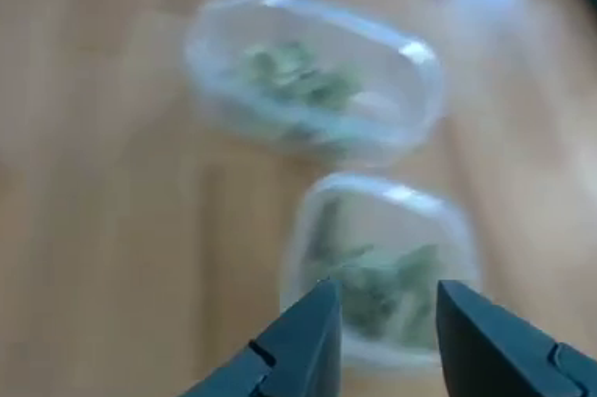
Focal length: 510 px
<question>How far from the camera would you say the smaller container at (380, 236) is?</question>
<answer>About 9.7 in.</answer>
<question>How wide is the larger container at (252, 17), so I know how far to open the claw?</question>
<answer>About 5.8 in across.</answer>
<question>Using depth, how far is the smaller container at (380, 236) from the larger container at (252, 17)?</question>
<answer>About 6.9 in.</answer>
